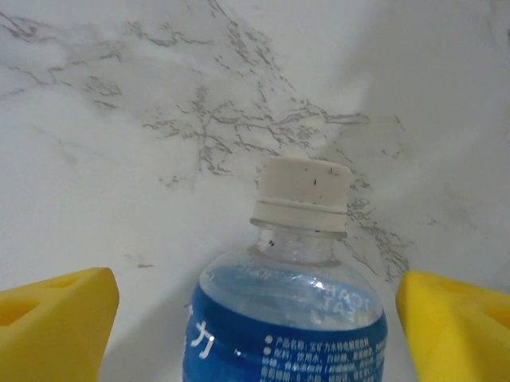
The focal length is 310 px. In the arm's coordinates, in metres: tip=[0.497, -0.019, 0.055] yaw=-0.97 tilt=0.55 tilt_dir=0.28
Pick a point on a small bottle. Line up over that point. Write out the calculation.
Small bottle: at (282, 312)
Spot straight below the gripper: (257, 286)
Offset right in the picture ≈ 0.003 m
Offset up in the picture ≈ -0.001 m
Picture right, in the arm's axes = (cos(yaw), sin(yaw)) = (cos(-0.97), sin(-0.97)) = (0.565, -0.825)
Picture up, in the arm's axes = (-sin(yaw), cos(yaw)) = (0.825, 0.565)
Move = offset right × picture right + offset up × picture up = 0.003 × (0.565, -0.825) + (-0.001) × (0.825, 0.565) = (0.001, -0.003) m
Target = tip + move = (0.497, -0.019) + (0.001, -0.003) = (0.498, -0.022) m
Distance to move = √(0.001² + (-0.003)²) = 0.003 m
Lined up already (within 0.02 m)? 0.003 < 0.02, so yes
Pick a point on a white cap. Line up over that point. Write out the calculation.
White cap: at (301, 194)
Spot straight below the gripper: (257, 286)
Offset right in the picture ≈ 0.012 m
Offset up in the picture ≈ 0.028 m
Picture right, in the arm's axes = (cos(yaw), sin(yaw)) = (cos(-0.97), sin(-0.97)) = (0.565, -0.825)
Picture up, in the arm's axes = (-sin(yaw), cos(yaw)) = (0.825, 0.565)
Move = offset right × picture right + offset up × picture up = 0.012 × (0.565, -0.825) + 0.028 × (0.825, 0.565) = (0.030, 0.006) m
Target = tip + move = (0.497, -0.019) + (0.030, 0.006) = (0.527, -0.013) m
Distance to move = √(0.030² + 0.006²) = 0.031 m
Lined up already (within 0.02 m)? 0.031 ≥ 0.02, so no
